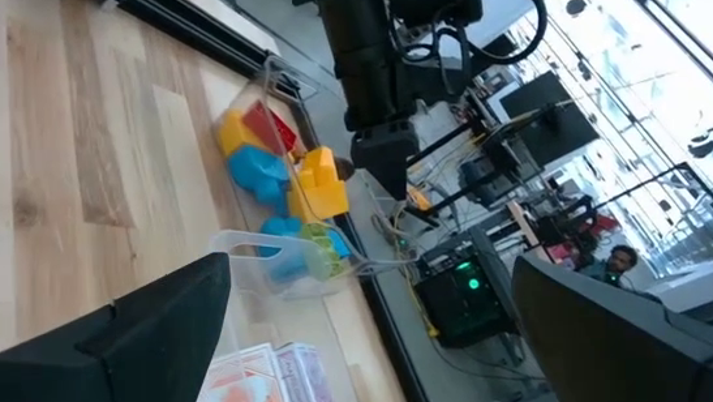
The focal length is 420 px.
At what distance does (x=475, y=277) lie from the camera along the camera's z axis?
2935 millimetres

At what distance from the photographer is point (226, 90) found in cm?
56.1

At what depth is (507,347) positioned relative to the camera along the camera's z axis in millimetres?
3384

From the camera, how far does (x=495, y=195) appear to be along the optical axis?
3.584m

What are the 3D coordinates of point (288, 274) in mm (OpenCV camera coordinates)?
(-67, 72, 413)

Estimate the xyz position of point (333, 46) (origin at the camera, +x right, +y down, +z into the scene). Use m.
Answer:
(-0.021, -0.133, 0.363)

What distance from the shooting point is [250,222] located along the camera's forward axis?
0.454 meters

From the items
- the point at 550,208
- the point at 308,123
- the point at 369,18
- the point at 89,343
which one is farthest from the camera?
the point at 550,208

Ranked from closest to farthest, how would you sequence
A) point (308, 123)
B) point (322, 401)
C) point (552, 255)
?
point (322, 401) < point (308, 123) < point (552, 255)

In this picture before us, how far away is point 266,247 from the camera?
1.134ft

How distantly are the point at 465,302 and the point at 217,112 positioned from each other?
2702 mm

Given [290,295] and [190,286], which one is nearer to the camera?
[190,286]

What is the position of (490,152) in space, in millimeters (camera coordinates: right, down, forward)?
(1032, -379, 3339)

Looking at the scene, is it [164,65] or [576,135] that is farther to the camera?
[576,135]

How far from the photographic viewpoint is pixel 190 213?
388 mm

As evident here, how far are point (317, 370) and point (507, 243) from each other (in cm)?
317.5

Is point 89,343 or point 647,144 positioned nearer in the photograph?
point 89,343

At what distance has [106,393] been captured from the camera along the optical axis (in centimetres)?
5.8

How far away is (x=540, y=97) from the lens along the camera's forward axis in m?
3.221

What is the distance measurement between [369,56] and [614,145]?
4680 millimetres

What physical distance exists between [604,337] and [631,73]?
514.2 centimetres

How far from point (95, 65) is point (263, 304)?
278 mm

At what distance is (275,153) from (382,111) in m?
0.153
